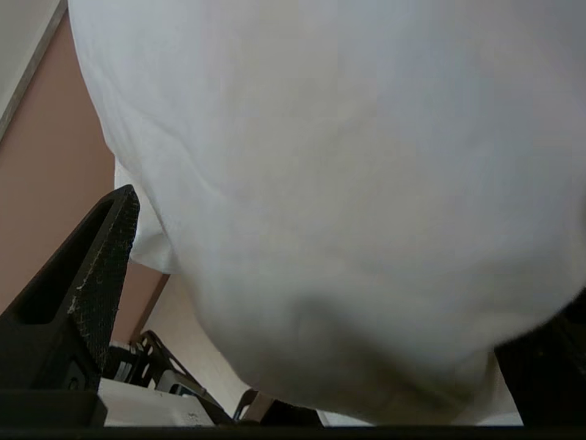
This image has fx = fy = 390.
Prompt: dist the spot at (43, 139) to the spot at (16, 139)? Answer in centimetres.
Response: About 9.6 centimetres.

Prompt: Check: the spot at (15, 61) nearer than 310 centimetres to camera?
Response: Yes.

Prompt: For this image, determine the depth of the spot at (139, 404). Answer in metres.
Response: About 0.497 metres.

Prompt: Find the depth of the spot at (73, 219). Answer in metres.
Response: About 1.620 metres.

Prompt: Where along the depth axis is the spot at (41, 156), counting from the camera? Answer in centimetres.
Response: About 152.1 centimetres.

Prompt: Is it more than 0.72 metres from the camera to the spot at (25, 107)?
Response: Yes.

